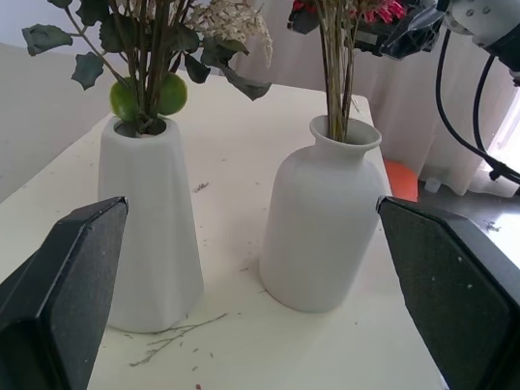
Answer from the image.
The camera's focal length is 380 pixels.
how wide the taller vase @ (322, 224) is?
[1] 7.4 cm
[2] 4.2 cm
=> [1]
